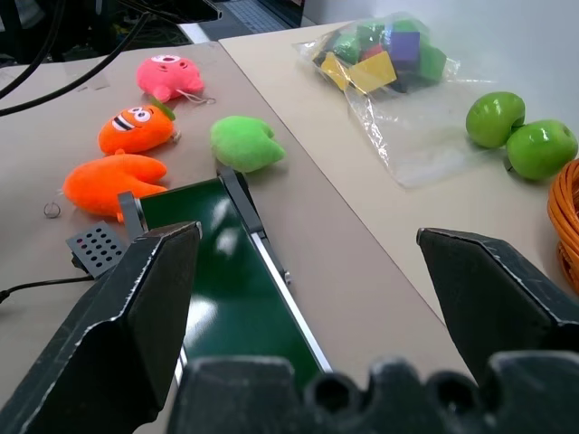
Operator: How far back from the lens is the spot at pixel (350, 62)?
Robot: approx. 22.3 inches
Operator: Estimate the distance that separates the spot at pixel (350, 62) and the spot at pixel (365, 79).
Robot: approx. 1.6 inches
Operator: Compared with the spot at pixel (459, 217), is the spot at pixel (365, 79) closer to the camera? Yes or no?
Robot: no
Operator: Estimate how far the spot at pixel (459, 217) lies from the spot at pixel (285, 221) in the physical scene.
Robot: approx. 8.0 inches
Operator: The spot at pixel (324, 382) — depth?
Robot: approx. 2.0 inches
